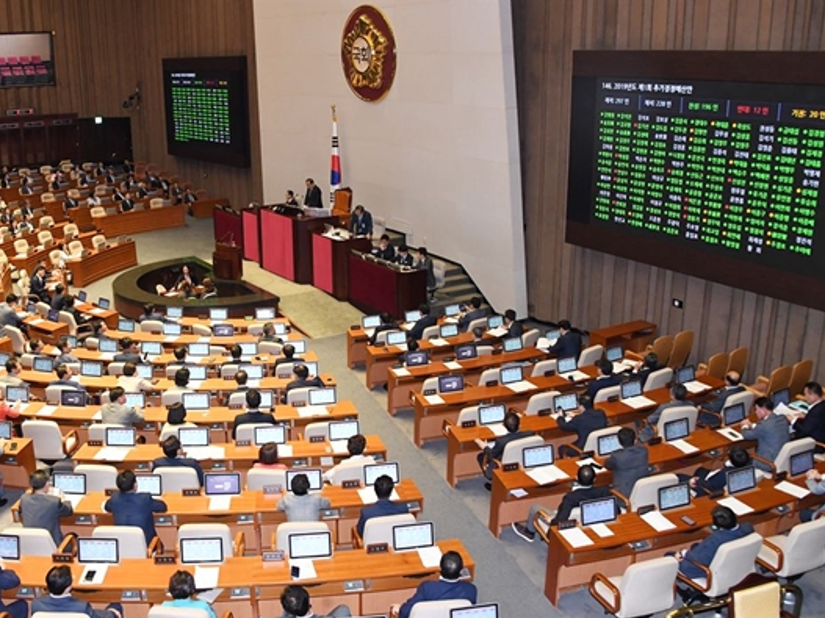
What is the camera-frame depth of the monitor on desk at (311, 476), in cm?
908.6
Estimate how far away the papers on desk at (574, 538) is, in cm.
824.2
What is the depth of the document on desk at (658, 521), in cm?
843.0
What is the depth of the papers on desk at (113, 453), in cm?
1011.7
